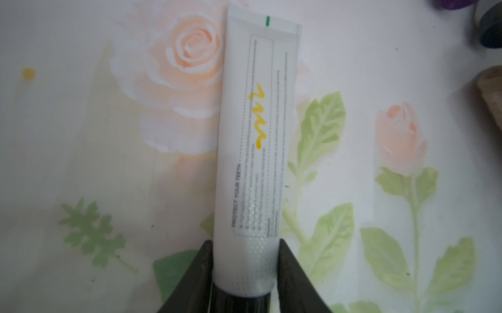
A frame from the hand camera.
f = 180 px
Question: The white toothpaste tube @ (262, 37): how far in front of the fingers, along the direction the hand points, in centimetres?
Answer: 6.2 cm

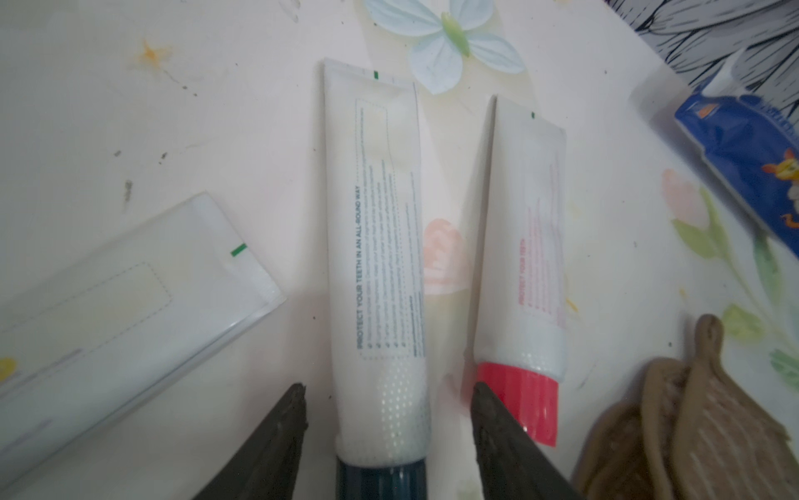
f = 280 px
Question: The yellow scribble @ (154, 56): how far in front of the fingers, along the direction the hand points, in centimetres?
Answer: 7.5 cm

